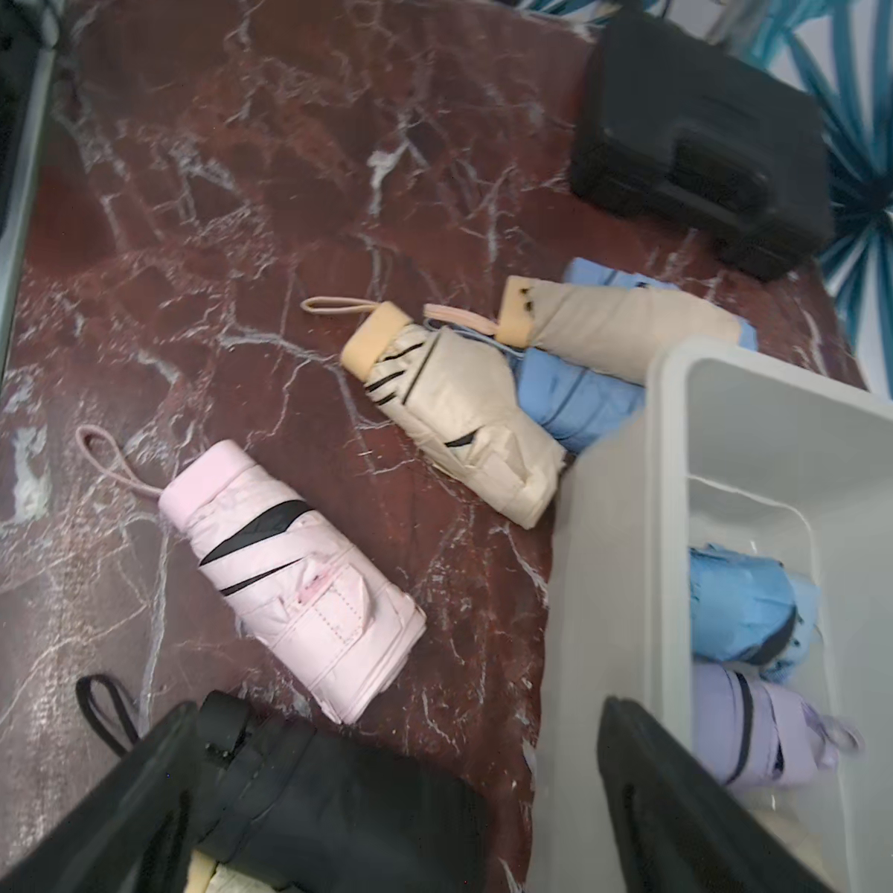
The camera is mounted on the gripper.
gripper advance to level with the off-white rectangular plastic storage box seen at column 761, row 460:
8 inches.
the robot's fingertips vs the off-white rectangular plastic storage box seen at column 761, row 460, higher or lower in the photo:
Lower.
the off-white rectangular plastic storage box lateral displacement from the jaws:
9 inches right.
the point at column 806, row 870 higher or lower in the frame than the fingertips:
Lower.
